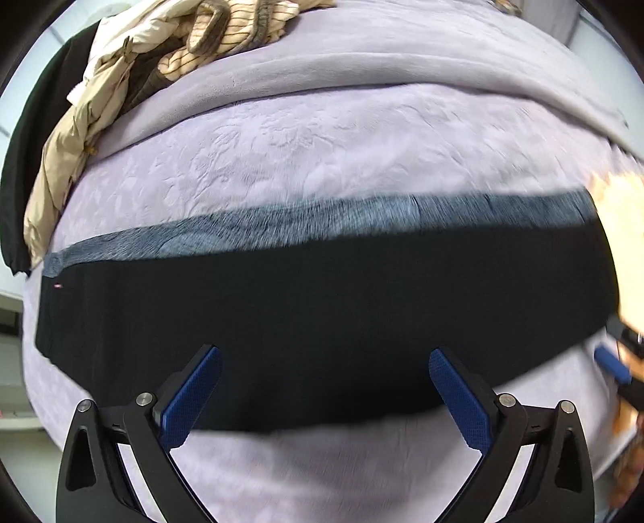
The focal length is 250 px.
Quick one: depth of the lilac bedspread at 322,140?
It's roughly 18.5 cm from the lens.
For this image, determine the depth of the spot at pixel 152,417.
Close to 5.7 cm.
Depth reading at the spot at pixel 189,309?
Roughly 16.0 cm from the viewpoint.
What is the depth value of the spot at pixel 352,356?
Approximately 14.1 cm.
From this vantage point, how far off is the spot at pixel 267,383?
I'd say 14.2 cm.
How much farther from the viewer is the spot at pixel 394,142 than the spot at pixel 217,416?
The spot at pixel 394,142 is farther by 3.6 cm.
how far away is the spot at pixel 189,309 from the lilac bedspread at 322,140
Around 16.8 cm.
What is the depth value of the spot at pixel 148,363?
I'd estimate 15.3 cm.
